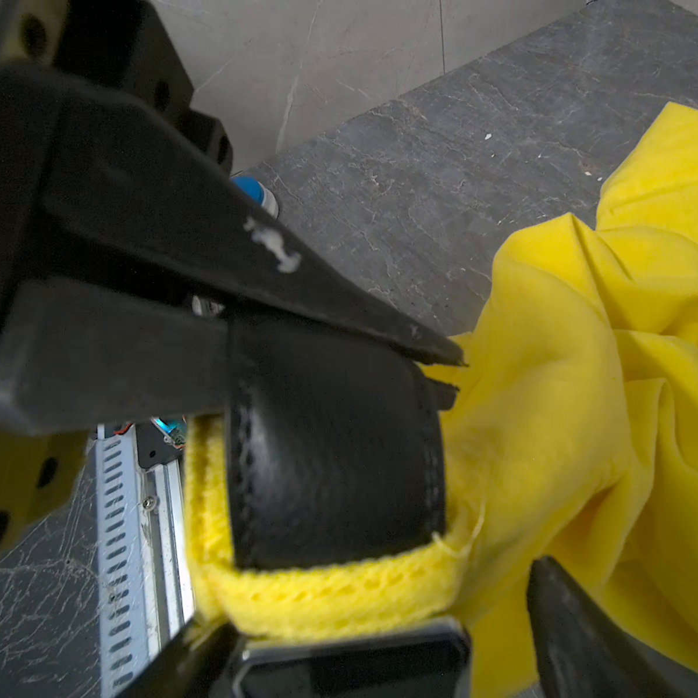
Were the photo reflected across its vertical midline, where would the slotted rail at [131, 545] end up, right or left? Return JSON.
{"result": "right"}
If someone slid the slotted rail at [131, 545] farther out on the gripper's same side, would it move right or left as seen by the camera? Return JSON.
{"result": "left"}
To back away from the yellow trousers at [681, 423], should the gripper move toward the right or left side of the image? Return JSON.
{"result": "left"}
